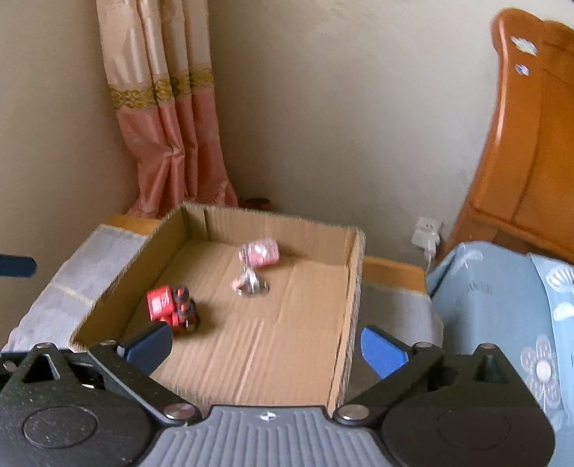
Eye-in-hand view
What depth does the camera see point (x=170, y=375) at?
0.26 m
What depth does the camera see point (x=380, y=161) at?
0.82 m
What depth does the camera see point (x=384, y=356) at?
0.11 m
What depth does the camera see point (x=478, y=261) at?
0.57 m
